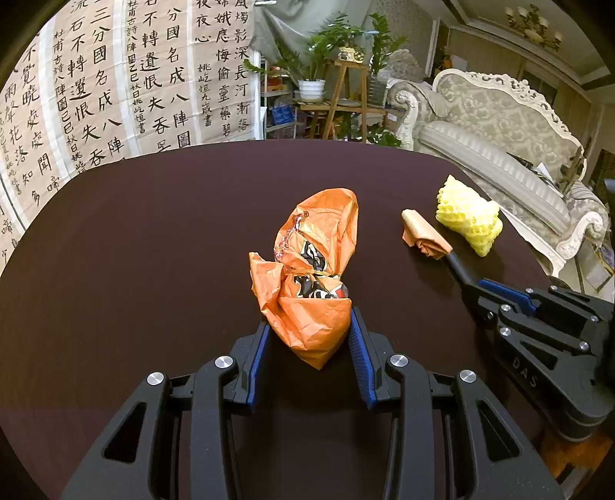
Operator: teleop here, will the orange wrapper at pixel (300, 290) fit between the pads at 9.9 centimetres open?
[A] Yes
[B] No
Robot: A
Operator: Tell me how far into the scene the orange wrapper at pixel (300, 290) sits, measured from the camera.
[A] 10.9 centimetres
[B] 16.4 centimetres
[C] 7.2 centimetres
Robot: A
